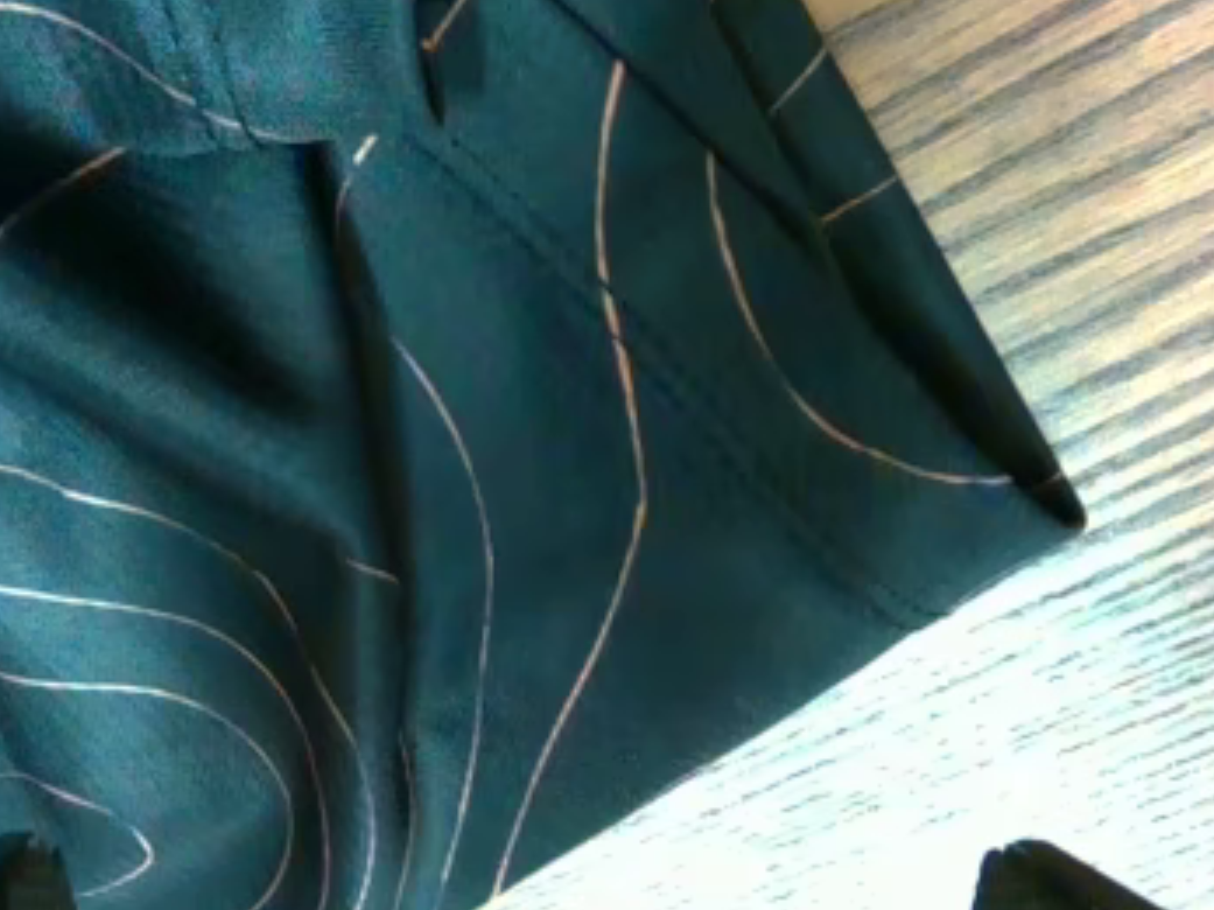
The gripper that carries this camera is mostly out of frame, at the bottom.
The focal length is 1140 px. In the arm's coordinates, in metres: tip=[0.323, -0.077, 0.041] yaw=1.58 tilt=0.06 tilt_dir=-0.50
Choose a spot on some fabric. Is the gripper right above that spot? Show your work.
Fabric: pixel (215, 400)
Going straight down, the gripper lands at: (531, 597)
Offset right in the image ≈ -0.032 m
Offset up in the image ≈ 0.029 m
Image right, in the arm's axes = (cos(yaw), sin(yaw)) = (cos(1.58), sin(1.58)) = (-0.009, 1.000)
Image up, in the arm's axes = (-sin(yaw), cos(yaw)) = (-1.000, -0.009)
Move = offset right × image right + offset up × image up = -0.032 × (-0.009, 1.000) + 0.029 × (-1.000, -0.009) = (-0.029, -0.032) m
Target = tip + move = (0.323, -0.077) + (-0.029, -0.032) = (0.294, -0.109) m
Distance to move = √((-0.029)² + (-0.032)²) = 0.043 m
Lined up (within 0.02 m)? 0.043 ≥ 0.02, so no
